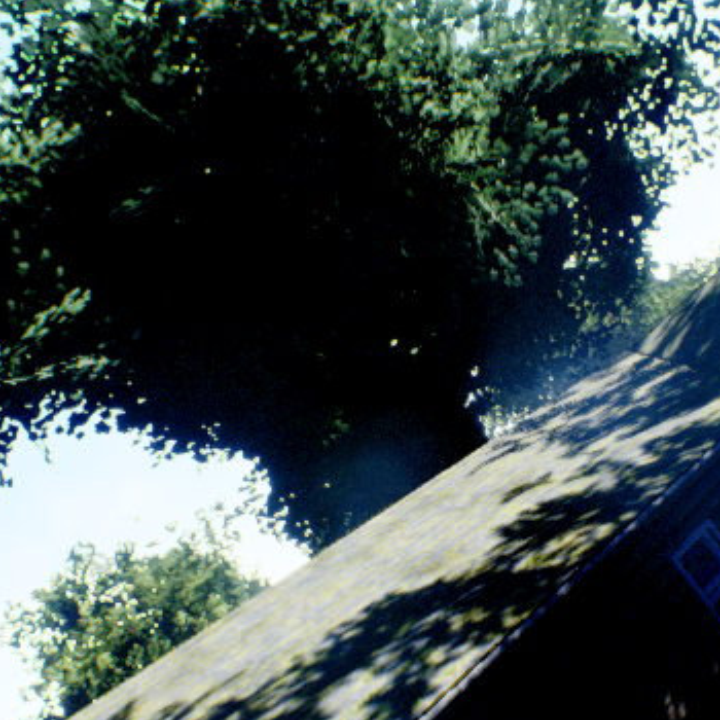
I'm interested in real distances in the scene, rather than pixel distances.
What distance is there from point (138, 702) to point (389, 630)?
4229 mm

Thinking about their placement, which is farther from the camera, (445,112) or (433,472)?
(433,472)

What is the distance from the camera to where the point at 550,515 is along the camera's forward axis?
776cm

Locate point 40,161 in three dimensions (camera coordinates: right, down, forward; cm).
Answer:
(-718, -443, 1749)

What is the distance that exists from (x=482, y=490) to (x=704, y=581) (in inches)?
191

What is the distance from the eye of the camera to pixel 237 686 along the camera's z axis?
7656 mm

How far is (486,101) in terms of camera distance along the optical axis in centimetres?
1552

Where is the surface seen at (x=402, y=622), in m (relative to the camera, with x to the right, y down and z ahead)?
(0.47, 2.88, 6.93)

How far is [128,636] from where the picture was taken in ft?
147

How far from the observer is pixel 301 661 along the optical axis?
7363 mm

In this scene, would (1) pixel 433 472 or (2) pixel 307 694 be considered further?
(1) pixel 433 472

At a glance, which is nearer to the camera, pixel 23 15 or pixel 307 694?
pixel 307 694

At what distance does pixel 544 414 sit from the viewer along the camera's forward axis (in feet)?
46.6

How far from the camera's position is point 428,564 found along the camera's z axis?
328 inches

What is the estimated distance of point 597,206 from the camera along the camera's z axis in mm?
23462

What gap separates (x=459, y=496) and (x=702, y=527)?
4036mm

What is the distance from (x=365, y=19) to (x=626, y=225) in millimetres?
11521

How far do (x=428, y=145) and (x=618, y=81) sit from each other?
805cm

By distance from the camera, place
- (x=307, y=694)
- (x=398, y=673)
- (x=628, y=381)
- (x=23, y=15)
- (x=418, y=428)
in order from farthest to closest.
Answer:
(x=418, y=428) → (x=23, y=15) → (x=628, y=381) → (x=307, y=694) → (x=398, y=673)

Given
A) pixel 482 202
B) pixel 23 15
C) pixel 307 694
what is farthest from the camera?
pixel 23 15

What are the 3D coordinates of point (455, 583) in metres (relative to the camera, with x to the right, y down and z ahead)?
(1.11, 2.57, 7.22)

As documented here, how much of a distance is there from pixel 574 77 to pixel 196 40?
11.6m

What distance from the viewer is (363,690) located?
5.86 m
